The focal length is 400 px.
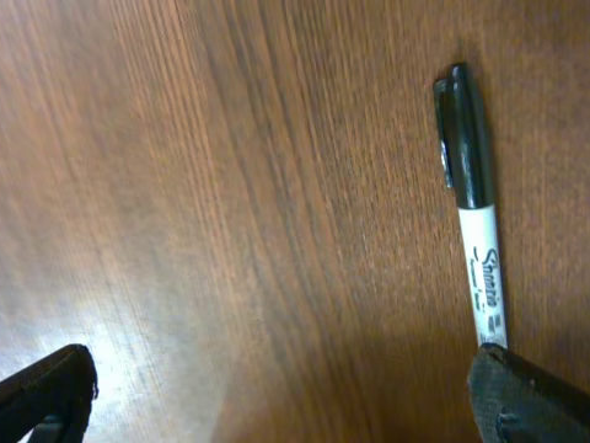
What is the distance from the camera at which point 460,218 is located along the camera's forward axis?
0.15 m

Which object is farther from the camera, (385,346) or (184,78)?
(385,346)

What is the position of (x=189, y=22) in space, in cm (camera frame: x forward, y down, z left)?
(13.9, -7.0, 3.7)

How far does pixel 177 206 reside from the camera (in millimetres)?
157

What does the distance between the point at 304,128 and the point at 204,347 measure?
0.337 feet

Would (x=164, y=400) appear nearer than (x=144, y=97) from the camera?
No

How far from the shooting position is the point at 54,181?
153mm

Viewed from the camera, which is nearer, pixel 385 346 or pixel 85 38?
pixel 85 38

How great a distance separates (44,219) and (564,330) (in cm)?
22.5

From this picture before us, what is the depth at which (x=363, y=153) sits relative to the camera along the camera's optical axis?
0.15 metres

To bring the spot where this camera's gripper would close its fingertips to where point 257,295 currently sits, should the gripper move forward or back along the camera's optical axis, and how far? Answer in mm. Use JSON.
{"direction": "forward", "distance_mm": 73}

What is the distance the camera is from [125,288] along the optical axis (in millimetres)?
166

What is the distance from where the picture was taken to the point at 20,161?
0.494 feet

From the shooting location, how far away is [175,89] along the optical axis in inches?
5.70

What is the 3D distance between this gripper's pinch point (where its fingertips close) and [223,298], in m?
0.08

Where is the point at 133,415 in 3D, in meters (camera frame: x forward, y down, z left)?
(0.183, 0.090, 0.076)

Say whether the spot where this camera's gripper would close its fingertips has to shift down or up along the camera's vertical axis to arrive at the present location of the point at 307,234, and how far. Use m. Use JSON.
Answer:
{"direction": "up", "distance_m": 0.029}

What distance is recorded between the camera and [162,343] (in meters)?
0.17

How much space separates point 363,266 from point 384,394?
2.52 inches

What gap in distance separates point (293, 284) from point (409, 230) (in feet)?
0.17

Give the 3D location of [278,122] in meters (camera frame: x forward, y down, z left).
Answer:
(0.149, -0.037, 0.006)

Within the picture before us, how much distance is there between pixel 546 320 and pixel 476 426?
0.06m

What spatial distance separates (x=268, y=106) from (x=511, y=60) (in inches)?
3.52

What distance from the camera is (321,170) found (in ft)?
0.51

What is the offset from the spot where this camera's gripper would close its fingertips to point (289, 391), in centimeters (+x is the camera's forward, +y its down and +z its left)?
(8.6, 4.4, 0.0)
